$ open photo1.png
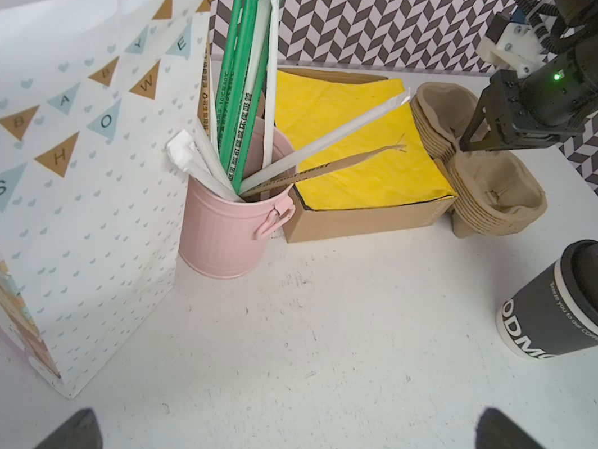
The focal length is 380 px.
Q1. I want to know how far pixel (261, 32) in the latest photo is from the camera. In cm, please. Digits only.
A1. 29.0

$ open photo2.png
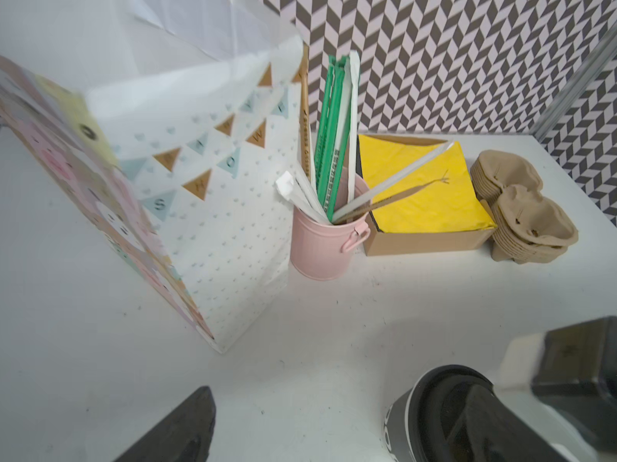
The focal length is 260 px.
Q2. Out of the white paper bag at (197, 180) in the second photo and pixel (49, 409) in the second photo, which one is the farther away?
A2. pixel (49, 409) in the second photo

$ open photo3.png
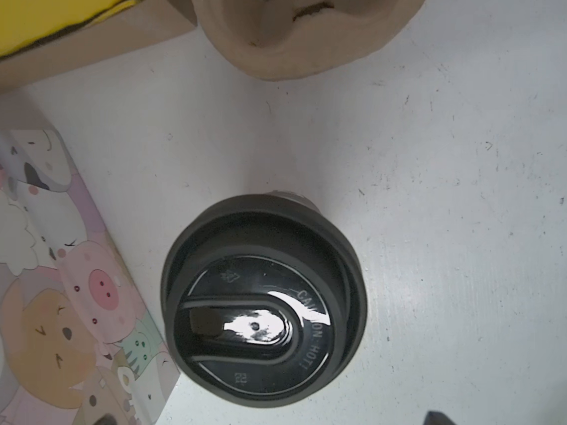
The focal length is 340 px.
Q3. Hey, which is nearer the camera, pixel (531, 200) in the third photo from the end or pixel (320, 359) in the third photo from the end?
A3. pixel (320, 359) in the third photo from the end

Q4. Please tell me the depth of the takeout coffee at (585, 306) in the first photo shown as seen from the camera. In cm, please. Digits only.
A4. 34.8

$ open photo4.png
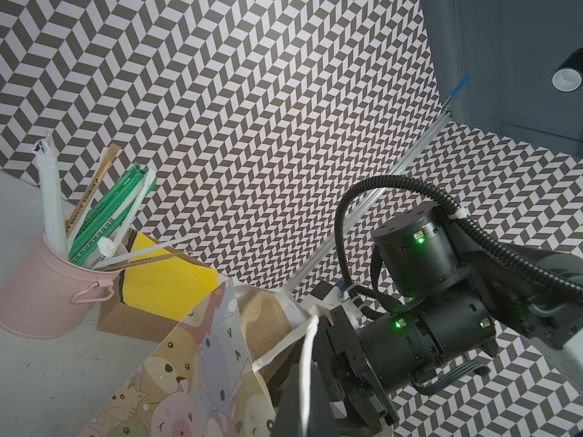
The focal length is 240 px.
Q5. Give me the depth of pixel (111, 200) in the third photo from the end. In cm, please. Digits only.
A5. 17.5

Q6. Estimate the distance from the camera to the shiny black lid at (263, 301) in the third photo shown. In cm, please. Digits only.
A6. 12.2

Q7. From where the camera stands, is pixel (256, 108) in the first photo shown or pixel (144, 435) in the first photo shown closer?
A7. pixel (144, 435) in the first photo shown

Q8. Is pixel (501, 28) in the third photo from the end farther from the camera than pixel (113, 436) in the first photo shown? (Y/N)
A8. Y

